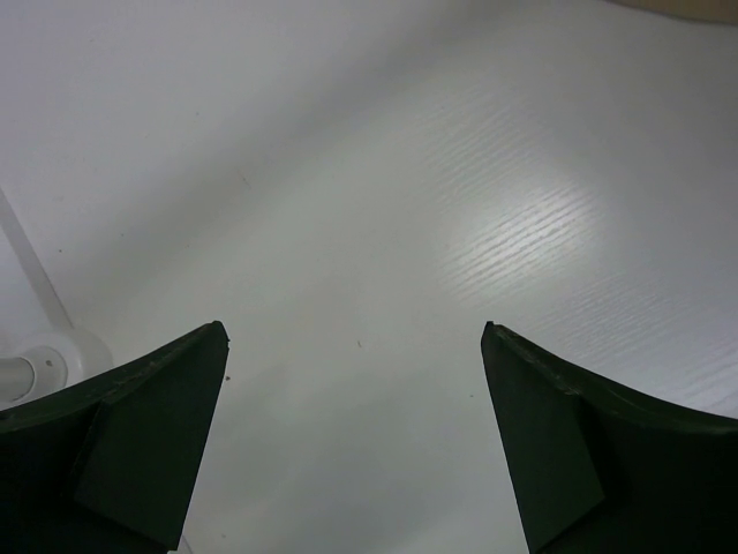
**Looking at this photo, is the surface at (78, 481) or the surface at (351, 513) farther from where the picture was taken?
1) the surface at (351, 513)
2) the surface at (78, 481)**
1

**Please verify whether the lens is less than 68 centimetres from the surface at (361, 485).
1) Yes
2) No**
1

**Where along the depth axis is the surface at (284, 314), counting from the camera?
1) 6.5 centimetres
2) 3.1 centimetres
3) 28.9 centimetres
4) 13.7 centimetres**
3

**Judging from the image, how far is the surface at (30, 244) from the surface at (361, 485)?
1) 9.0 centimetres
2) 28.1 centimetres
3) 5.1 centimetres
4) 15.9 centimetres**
2

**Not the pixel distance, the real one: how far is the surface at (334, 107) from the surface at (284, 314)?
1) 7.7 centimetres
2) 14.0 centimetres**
2

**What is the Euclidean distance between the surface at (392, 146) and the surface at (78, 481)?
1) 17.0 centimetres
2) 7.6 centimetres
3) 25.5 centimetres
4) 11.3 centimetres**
3

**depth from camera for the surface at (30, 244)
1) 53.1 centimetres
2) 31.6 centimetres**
2

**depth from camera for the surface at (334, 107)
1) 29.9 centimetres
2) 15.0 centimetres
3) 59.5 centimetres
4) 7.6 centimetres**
1

